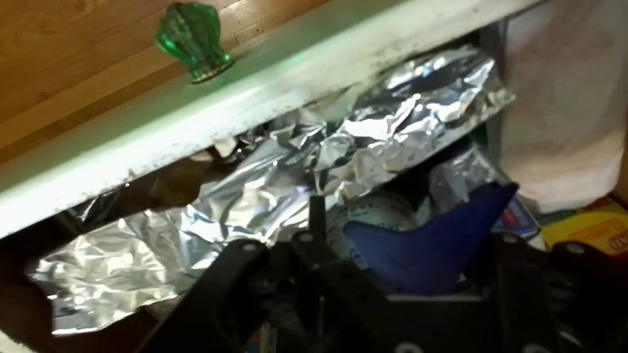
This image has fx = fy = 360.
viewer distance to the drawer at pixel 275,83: 134 mm
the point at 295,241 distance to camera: 121 mm
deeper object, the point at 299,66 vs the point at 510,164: the point at 510,164
